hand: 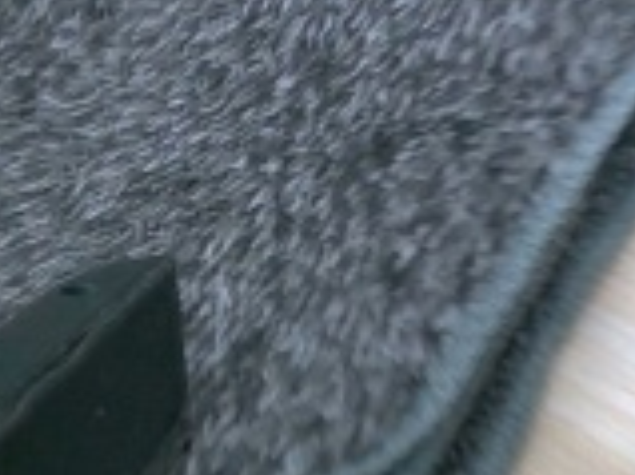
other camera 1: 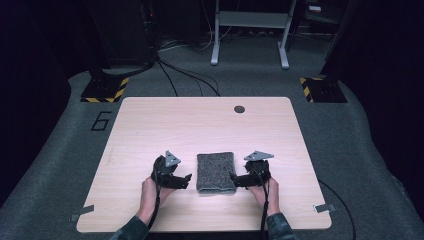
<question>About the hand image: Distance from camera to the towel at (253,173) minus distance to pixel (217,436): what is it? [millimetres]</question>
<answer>21 mm</answer>
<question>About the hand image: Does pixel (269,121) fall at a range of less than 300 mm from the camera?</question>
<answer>Yes</answer>
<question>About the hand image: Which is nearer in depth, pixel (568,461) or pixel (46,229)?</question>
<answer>Pixel (568,461)</answer>
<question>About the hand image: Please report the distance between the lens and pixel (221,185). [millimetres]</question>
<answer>152 mm</answer>
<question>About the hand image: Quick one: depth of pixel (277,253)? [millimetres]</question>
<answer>142 mm</answer>
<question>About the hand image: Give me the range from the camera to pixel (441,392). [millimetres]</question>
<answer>122 mm</answer>
